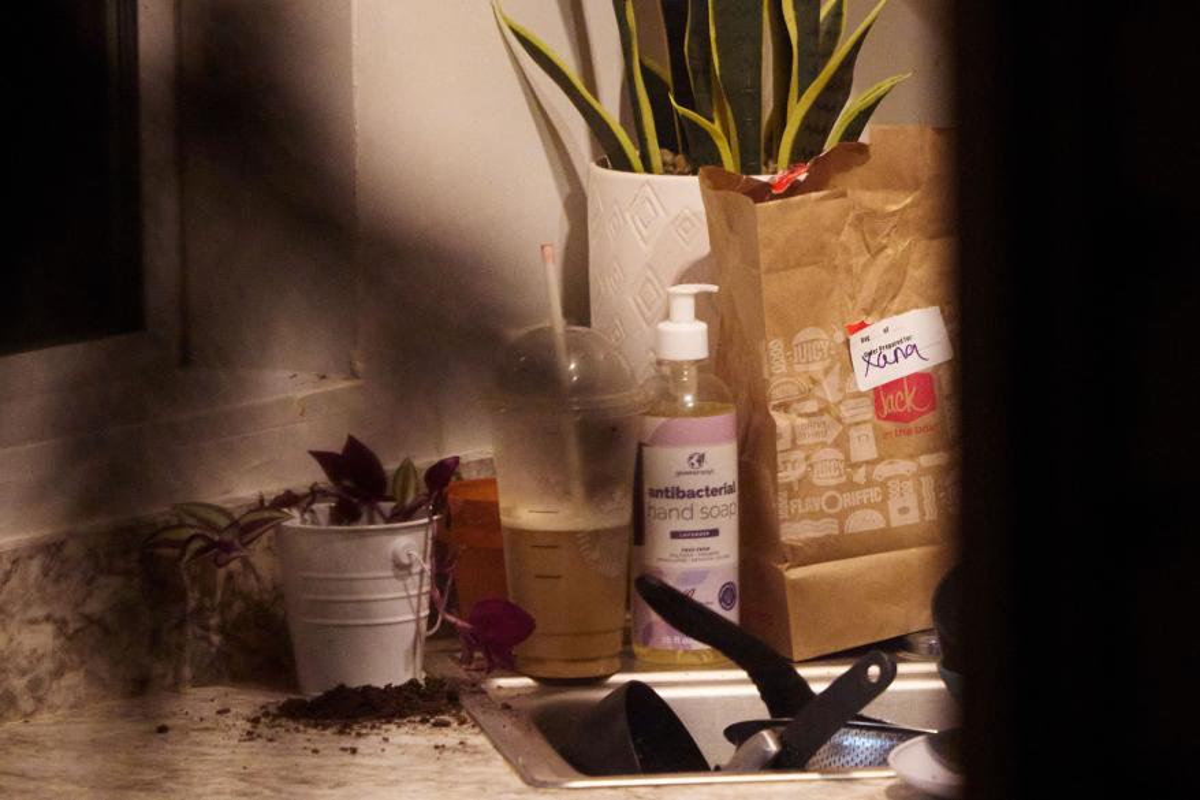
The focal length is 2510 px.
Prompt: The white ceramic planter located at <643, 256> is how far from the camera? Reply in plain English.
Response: Maybe 144 cm.

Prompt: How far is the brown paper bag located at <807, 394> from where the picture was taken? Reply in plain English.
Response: It's roughly 136 cm from the lens.

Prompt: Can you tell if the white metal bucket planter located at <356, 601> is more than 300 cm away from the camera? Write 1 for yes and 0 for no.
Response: 0

